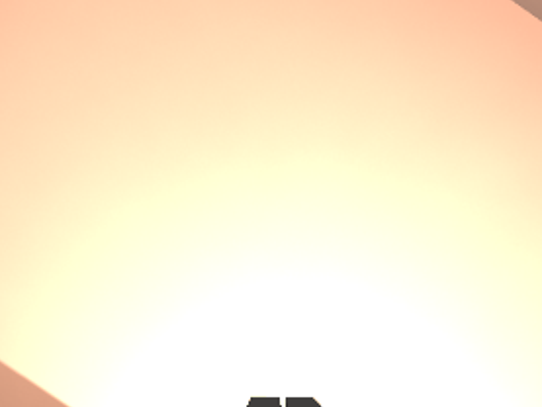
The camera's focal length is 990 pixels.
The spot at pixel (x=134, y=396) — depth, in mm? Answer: 256mm.
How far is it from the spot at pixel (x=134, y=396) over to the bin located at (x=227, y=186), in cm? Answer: 6.0cm.
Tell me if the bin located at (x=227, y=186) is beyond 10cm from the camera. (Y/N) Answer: Y.
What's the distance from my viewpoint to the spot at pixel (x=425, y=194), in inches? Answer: 9.7in.
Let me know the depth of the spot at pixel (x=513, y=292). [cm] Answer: 25.2cm.
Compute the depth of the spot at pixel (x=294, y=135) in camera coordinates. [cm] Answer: 24.3cm.
